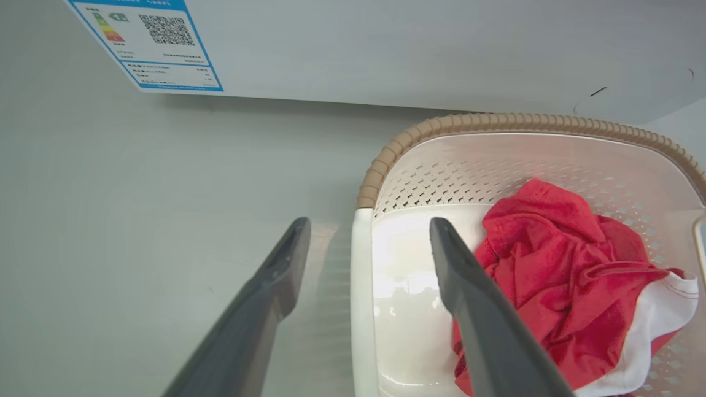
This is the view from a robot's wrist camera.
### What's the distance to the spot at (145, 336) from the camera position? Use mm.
Approx. 248 millimetres.

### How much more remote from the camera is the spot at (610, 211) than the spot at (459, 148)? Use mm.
Approx. 46 millimetres.

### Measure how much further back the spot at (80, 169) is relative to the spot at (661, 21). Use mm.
Approx. 77 millimetres.

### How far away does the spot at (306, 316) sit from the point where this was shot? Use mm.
Approx. 274 millimetres.

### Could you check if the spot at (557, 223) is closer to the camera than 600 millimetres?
Yes.

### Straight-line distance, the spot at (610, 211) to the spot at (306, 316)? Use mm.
Approx. 297 millimetres.

